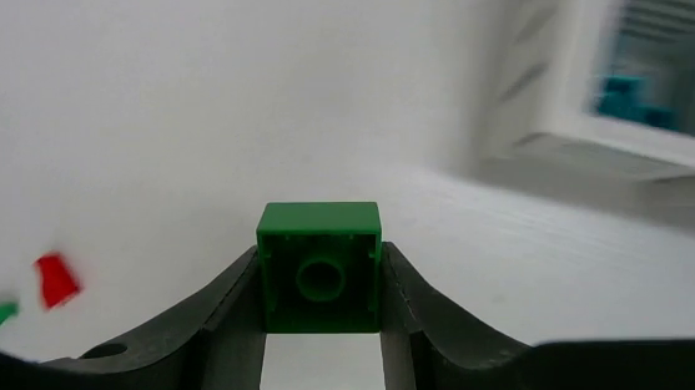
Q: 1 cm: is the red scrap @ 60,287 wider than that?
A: Yes
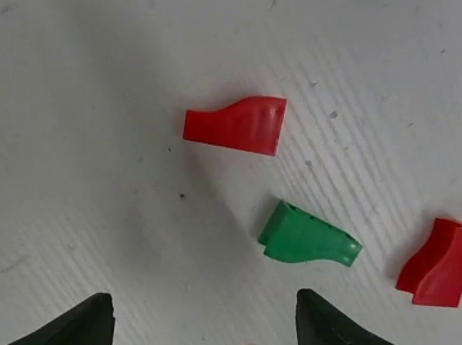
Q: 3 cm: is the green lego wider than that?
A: No
